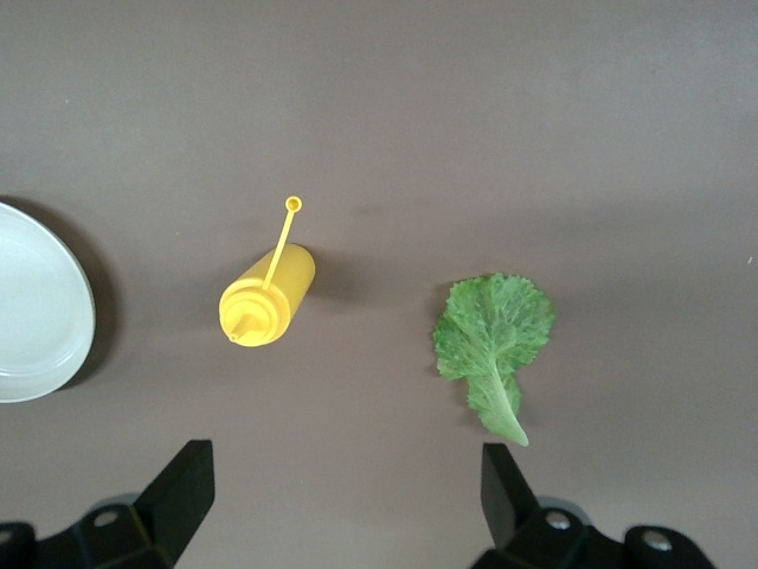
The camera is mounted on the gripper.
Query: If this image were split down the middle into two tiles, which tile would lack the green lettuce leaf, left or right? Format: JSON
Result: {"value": "left"}
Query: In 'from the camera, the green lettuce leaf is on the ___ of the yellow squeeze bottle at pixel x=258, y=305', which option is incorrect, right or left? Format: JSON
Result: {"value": "left"}
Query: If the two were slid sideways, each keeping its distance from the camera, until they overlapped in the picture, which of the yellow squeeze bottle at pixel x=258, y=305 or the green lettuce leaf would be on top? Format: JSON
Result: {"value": "the yellow squeeze bottle"}
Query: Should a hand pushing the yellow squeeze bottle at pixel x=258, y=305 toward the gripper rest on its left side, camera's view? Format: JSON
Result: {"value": "yes"}
